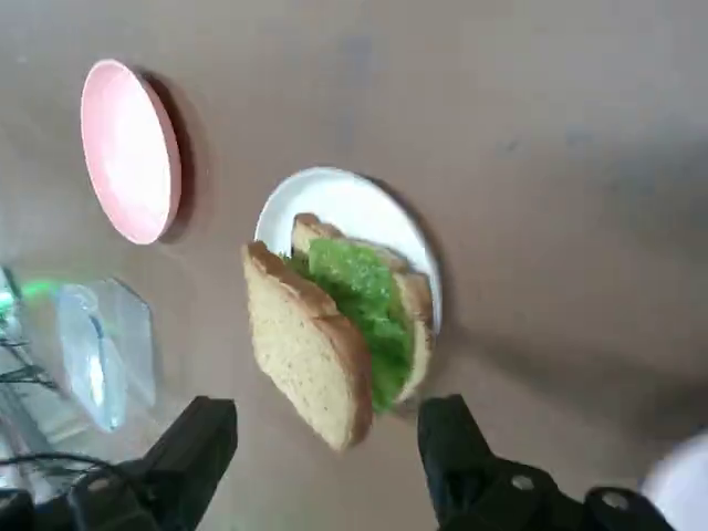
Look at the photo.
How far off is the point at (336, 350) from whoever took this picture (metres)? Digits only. 0.249
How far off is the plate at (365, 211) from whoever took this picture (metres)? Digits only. 0.310
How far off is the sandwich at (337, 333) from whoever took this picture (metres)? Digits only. 0.252
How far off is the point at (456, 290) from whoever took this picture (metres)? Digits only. 0.288
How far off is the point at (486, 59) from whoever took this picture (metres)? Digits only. 0.239
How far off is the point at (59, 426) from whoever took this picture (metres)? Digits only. 1.601
